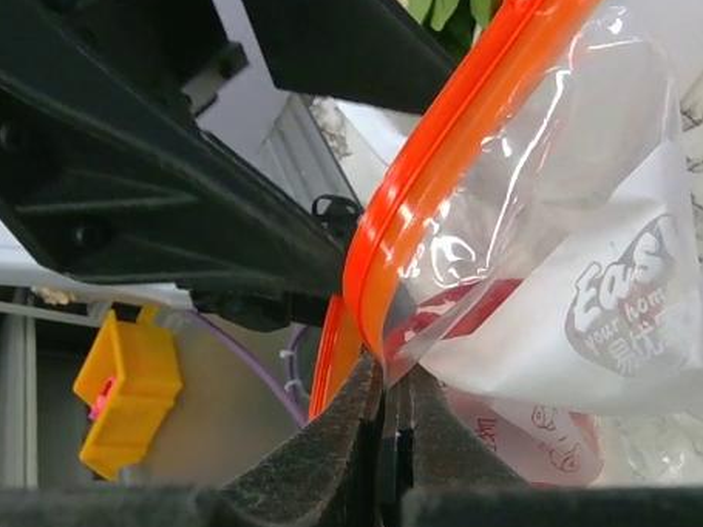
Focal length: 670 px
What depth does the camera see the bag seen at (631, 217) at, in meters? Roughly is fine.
0.12 meters

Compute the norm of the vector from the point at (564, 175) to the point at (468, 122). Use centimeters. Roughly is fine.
2 centimeters

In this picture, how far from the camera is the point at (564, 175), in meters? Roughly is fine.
0.12 meters

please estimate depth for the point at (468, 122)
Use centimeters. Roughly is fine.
12 centimeters

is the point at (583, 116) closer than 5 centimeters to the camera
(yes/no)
no

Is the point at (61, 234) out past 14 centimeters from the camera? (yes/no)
yes

